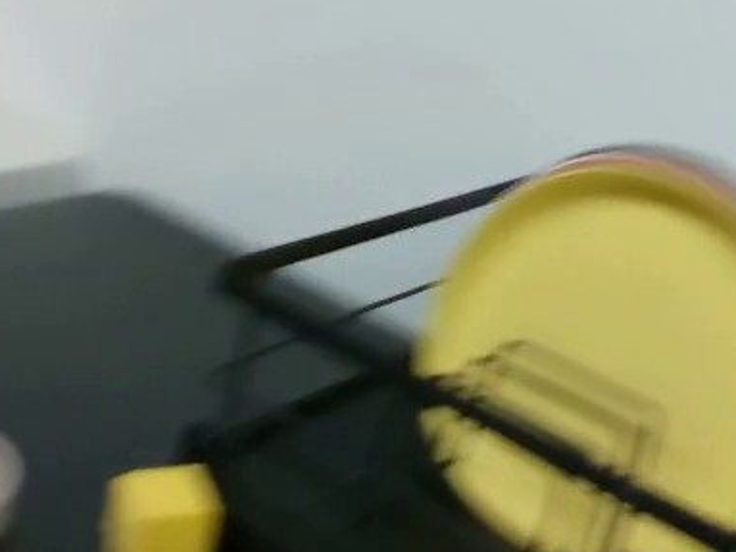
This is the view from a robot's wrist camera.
In this picture, how far from the camera is the surface at column 398, row 224, in millimeters?
636

distance from the surface at column 466, row 39 to the surface at column 471, row 501, in millimeters?
292

If I'm looking through this camera, how far away is the surface at column 704, row 29, in millimeters?
633

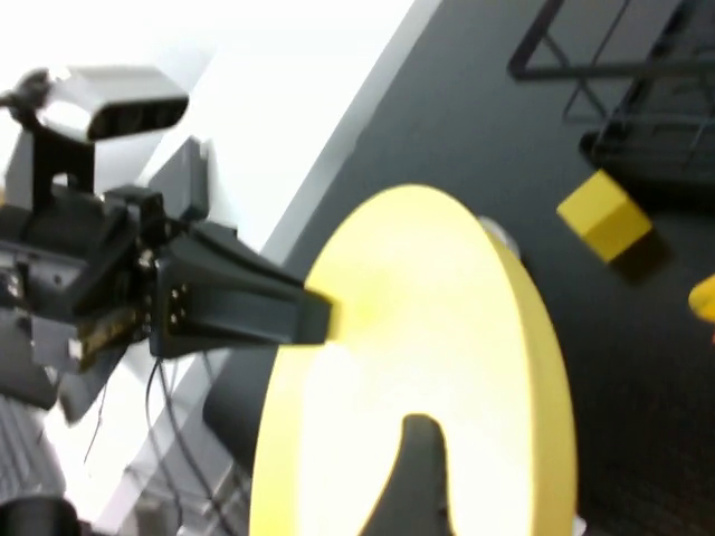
In this picture, how far from the camera is the surface at column 188, row 281, in millimeters?
289

distance from the surface at column 699, row 236 to the surface at column 264, row 331, in millimeters?
258

If I'm looking through this camera, how far away is the surface at column 713, row 96, in millimeters?
418

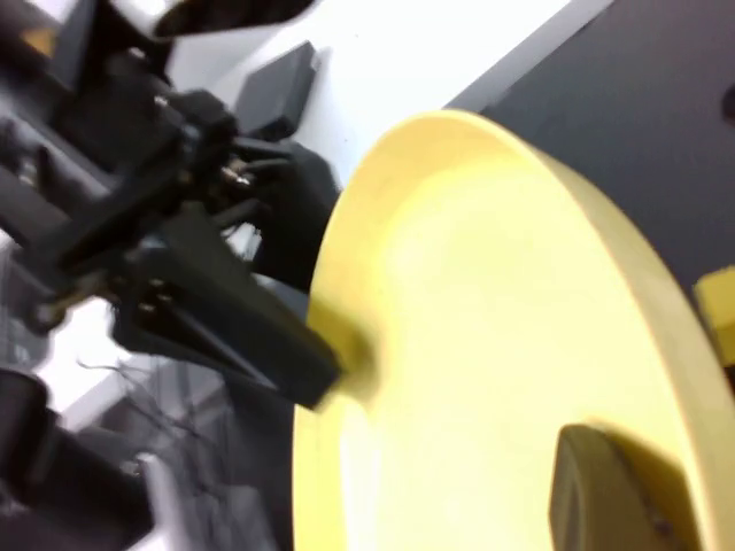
In this picture, how far from the camera is the surface at column 458, row 25, in millimeters?
795

distance from the surface at column 76, row 484 to the surface at column 371, row 63, in millimeters?
587

If I'm looking through this camera, how far away is the surface at column 70, row 463, in millimeters?
492

